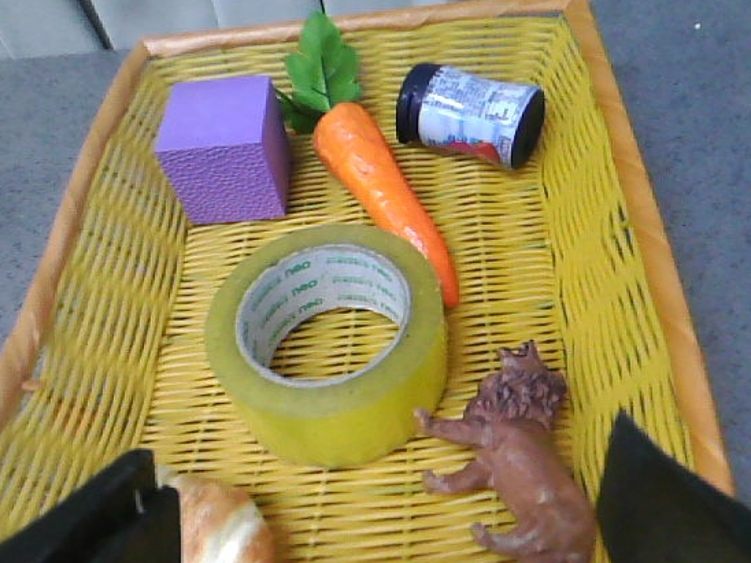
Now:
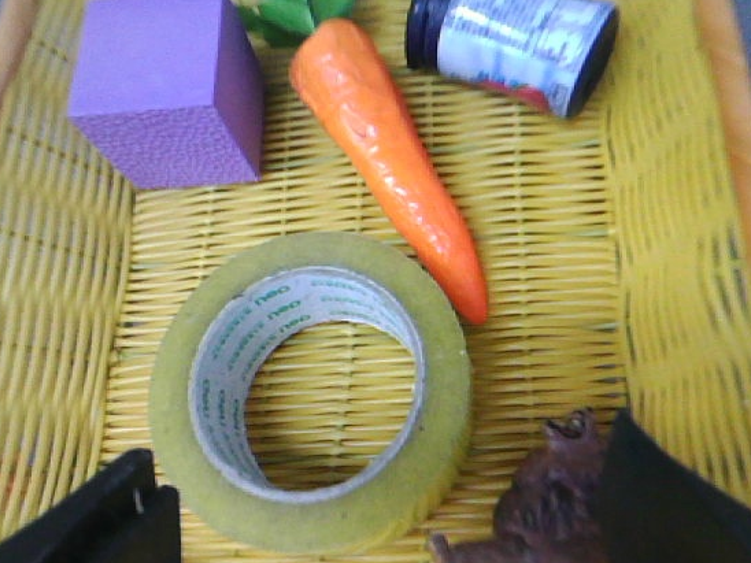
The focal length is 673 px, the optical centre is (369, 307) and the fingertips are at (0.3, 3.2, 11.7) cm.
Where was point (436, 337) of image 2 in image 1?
[418, 281]
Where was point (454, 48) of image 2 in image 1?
[430, 120]
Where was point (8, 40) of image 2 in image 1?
[113, 108]
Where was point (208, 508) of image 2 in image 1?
[249, 394]
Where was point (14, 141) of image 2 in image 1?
[108, 176]
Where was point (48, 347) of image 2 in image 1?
[117, 324]
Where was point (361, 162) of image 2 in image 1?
[363, 192]
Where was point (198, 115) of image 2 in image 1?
[248, 152]
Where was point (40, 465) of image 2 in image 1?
[103, 408]
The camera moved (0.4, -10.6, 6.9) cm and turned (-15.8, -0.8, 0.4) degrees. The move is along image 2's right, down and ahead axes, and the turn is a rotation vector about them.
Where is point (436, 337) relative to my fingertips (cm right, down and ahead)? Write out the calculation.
Match in image 1: (418, 281)
Lens distortion: small
Corrected for the turn = (418, 281) rotated by (15.8, 0.8, -0.4) degrees = (429, 88)
Shift in y = 88 - 337 = -249 px
Pixels from centre = 88 - 307 = -219 px
Depth = (focal length * move down - pixels from centre * move ahead) / shift = (673 * (-10.6) - (-219) * 6.9) / (-249) = (-7133.8 - (-1511.1)) / (-249) = -5622.7 / (-249) = 22.6 cm
Right of the camera = (x - centre x) * depth / focal length = (436 - 369) * 22.6 / 673 = 2.2 cm
Down from the camera = (y - centre y) * depth / focal length = (337 - 307) * 22.6 / 673 = 1.0 cm
Offset = (right, down, depth) - fingertips = (2.2, 1.0, 22.6) - (0.3, 3.2, 11.7) = (1.9, -2.2, 10.9) cm
Between the fingers? no
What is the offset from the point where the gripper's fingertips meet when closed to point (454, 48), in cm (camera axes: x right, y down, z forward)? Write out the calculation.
Match in image 1: (430, 120)
Lens distortion: small
Corrected for the turn = (430, 120) rotated by (15.8, 0.8, -0.4) degrees = (446, -104)
Shift in y = -104 - 48 = -152 px
Pixels from centre = -104 - 307 = -411 px
Depth = (focal length * move down - pixels from centre * move ahead) / shift = (673 * (-10.6) - (-411) * 6.9) / (-152) = (-7133.8 - (-2835.9)) / (-152) = -4297.9 / (-152) = 28.3 cm
Right of the camera = (x - centre x) * depth / focal length = (454 - 369) * 28.3 / 673 = 3.6 cm
Down from the camera = (y - centre y) * depth / focal length = (48 - 307) * 28.3 / 673 = -10.9 cm
Offset = (right, down, depth) - fingertips = (3.6, -10.9, 28.3) - (0.3, 3.2, 11.7) = (3.3, -14.1, 16.6) cm
Between the fingers? no
